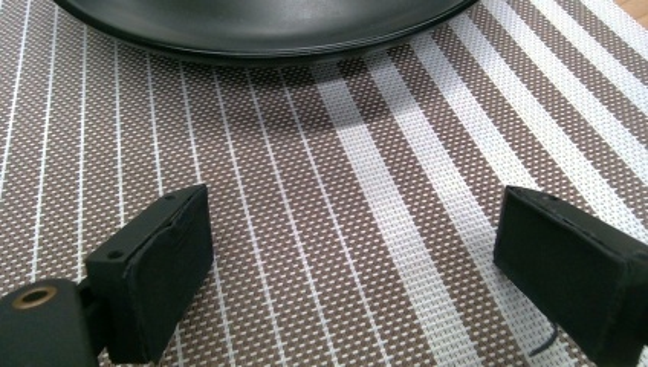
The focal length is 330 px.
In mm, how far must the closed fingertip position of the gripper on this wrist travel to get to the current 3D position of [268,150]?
35

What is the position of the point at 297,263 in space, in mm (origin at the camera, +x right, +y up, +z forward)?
(-8, -24, 98)

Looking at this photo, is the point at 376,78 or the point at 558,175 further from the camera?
the point at 376,78

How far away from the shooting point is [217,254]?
0.327 feet

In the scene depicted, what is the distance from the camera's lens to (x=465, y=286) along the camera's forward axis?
95 mm

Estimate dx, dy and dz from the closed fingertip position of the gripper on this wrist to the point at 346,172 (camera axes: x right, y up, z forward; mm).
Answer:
(-2, 11, -1)

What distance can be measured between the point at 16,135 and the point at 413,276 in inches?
5.83

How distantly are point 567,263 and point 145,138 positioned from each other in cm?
13.0

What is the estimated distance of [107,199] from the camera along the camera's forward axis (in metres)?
0.11

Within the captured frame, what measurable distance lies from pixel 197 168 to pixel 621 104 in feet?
0.53

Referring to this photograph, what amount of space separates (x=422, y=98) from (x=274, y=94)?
58mm

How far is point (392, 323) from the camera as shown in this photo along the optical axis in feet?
0.30

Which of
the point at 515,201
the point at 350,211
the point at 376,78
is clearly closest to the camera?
the point at 515,201

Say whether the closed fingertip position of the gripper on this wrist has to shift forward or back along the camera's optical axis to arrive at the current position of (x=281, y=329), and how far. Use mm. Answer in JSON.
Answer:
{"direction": "back", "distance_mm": 24}

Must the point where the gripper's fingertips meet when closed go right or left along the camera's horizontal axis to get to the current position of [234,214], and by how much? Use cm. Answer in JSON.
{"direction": "left", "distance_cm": 3.8}

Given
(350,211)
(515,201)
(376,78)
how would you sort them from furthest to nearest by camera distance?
(376,78), (350,211), (515,201)

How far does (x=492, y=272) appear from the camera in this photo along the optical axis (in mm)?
97

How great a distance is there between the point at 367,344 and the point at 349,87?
91mm

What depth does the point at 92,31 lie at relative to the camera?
0.15 metres

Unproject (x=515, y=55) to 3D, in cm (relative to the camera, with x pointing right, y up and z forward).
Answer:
(8.2, 5.4, 14.0)

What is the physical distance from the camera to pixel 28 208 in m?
0.11

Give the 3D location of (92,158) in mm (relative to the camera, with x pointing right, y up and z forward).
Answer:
(-81, 9, 116)

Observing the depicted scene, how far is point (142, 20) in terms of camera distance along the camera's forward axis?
4.99 inches

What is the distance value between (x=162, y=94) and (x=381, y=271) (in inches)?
4.17

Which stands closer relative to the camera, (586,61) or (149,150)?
(149,150)

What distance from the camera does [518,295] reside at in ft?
0.31
